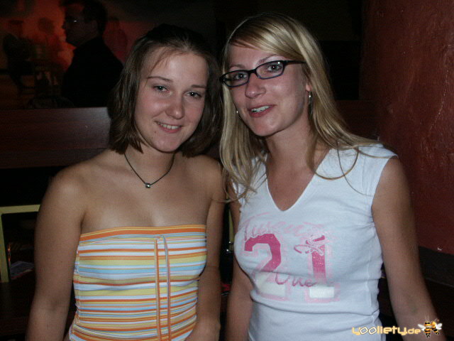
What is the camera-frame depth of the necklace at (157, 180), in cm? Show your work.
Opposite edges: (123, 156), (175, 156)
Real size across the view ≈ 10.2 cm
Apparent size = 175 - 123 = 52 px
Focal length ≈ 450 px
Distance = focal length × real size / apparent size = 450 × 10.2 / 52 = 88.3 cm
